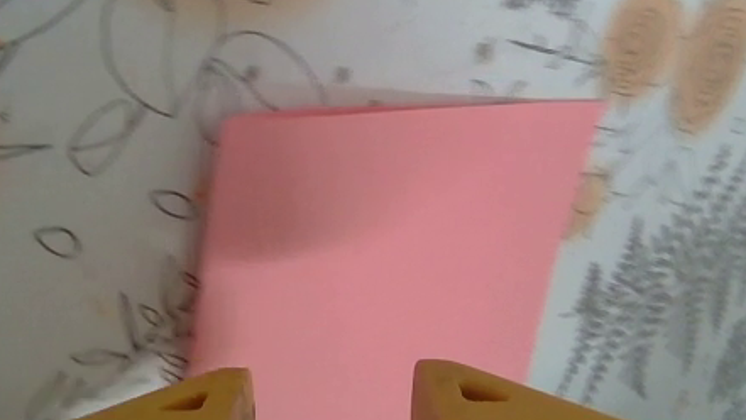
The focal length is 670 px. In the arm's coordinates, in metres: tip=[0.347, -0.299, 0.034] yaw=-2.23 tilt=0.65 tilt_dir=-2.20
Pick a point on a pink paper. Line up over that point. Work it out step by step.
Pink paper: at (381, 239)
Where the gripper would land: (258, 324)
Offset right in the image ≈ 0.026 m
Offset up in the image ≈ 0.006 m
Image right, in the arm's axes = (cos(yaw), sin(yaw)) = (cos(-2.23), sin(-2.23)) = (-0.612, -0.790)
Image up, in the arm's axes = (-sin(yaw), cos(yaw)) = (0.790, -0.612)
Move = offset right × image right + offset up × image up = 0.026 × (-0.612, -0.790) + 0.006 × (0.790, -0.612) = (-0.011, -0.024) m
Goal = tip + move = (0.347, -0.299) + (-0.011, -0.024) = (0.336, -0.323) m
Length of the move = √((-0.011)² + (-0.024)²) = 0.026 m
Lined up before moving (within 0.02 m)? 0.026 ≥ 0.02, so no
